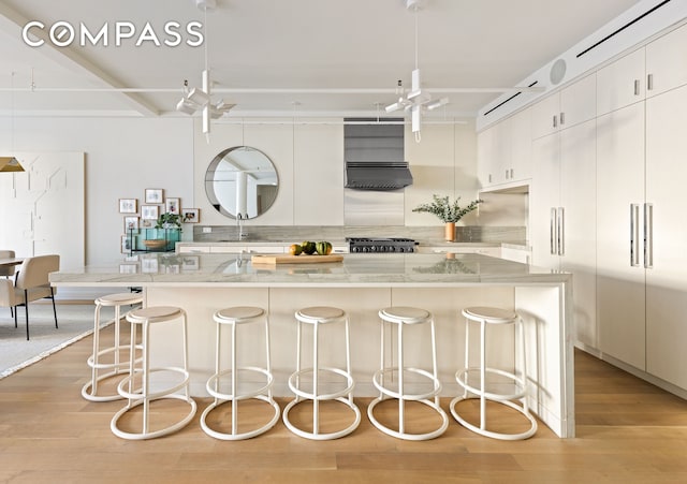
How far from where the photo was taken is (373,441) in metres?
2.10

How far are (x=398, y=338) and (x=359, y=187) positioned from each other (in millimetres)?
3319

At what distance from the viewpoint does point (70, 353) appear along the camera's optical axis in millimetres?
3471

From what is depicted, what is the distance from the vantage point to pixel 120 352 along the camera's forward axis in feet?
11.2

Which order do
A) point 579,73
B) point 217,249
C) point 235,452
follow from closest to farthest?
1. point 235,452
2. point 579,73
3. point 217,249

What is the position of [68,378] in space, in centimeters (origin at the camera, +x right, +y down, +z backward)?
(-202, 100, -295)

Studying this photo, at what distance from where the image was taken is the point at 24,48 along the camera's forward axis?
3463 millimetres

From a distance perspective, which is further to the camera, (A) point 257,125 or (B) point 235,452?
(A) point 257,125

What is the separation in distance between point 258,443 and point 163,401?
84cm

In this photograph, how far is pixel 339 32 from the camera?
3.22 metres

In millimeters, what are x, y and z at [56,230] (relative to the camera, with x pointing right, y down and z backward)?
(-3944, -162, -5512)

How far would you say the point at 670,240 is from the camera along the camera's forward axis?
259 centimetres

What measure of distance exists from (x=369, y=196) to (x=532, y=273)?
3622 millimetres

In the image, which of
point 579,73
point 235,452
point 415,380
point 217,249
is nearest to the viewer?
point 235,452

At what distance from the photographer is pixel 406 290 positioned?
255 centimetres

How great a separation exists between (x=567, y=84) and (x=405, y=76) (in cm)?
151

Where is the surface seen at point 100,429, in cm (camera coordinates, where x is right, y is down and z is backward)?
(-135, 104, -222)

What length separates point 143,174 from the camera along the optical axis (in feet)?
18.2

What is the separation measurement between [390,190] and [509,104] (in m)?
1.80

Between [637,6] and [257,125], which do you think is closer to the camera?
[637,6]

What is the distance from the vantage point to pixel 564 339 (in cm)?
213

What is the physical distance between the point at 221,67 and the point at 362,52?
1.39m

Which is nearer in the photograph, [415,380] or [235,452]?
[235,452]
